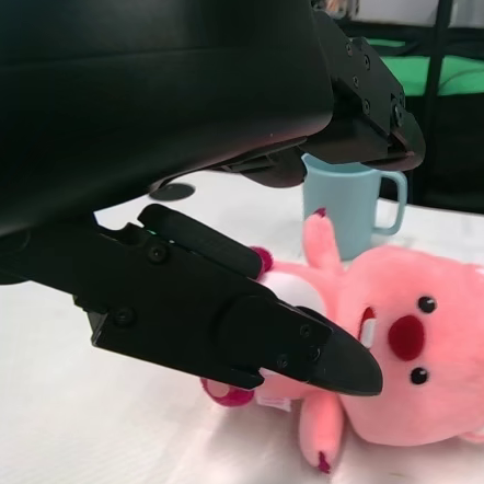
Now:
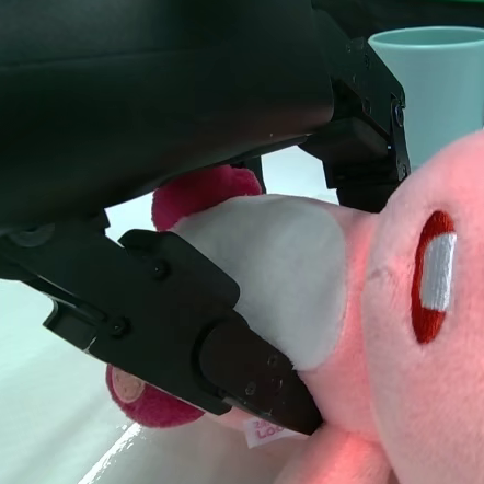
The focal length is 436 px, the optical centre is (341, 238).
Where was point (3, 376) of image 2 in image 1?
[97, 403]
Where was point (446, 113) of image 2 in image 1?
[352, 211]
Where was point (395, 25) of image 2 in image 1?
hidden
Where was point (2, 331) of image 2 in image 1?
[80, 376]
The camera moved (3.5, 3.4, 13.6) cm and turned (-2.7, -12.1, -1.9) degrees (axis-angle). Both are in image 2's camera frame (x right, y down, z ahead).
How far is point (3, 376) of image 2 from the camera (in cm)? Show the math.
Same point in image 1: (97, 403)
Lens distortion: small
Corrected for the turn = (97, 403) rotated by (2.7, 12.1, 1.9) degrees = (205, 361)
Parallax in x = 205 - 3 = 202 px
Pixels from centre = 205 - 341 = -136 px
Depth = (focal length · move right - pixels from centre · move ahead) / parallax = (436 · 3.5 - (-136) · 13.6) / 202 = (1526 - (-1849.6)) / 202 = 3375.6 / 202 = 16.7 cm
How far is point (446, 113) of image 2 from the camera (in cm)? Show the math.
Same point in image 1: (352, 211)
Lens distortion: small
Corrected for the turn = (352, 211) rotated by (2.7, 12.1, 1.9) degrees = (448, 191)
Parallax in y = 191 - 113 = 78 px
Pixels from centre = 191 - 238 = -47 px
Depth = (focal length · move down - pixels from centre · move ahead) / parallax = (436 · 3.4 - (-47) · 13.6) / 78 = (1482.4 - (-639.2)) / 78 = 2121.6 / 78 = 27.2 cm
